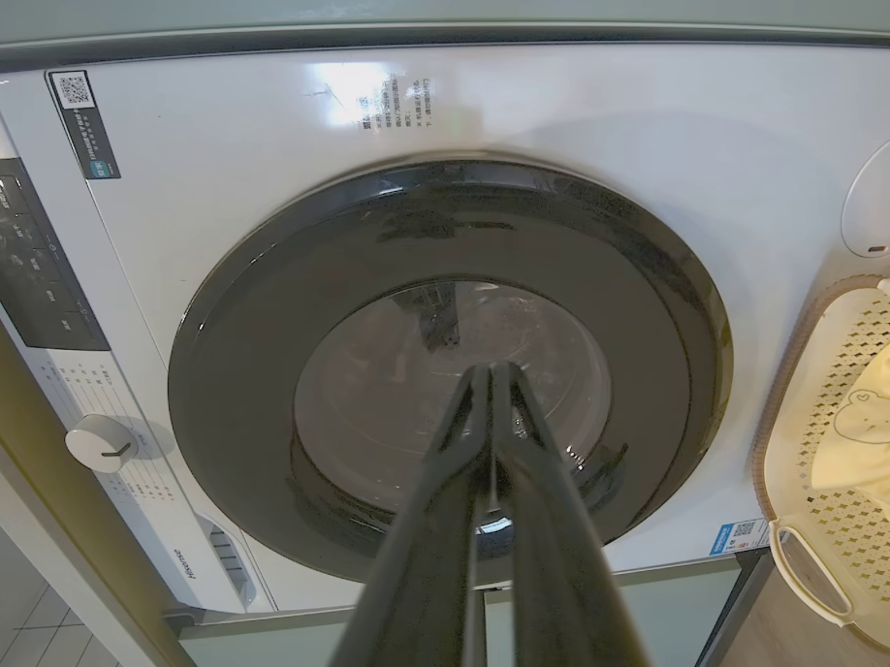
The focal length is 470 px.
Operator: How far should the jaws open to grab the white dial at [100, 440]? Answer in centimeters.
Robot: 4.9 centimeters
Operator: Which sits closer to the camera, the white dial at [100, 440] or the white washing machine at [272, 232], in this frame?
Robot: the white washing machine
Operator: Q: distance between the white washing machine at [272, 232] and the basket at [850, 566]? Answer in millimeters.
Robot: 566 millimeters
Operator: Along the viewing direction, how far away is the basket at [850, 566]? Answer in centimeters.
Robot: 42.2 centimeters
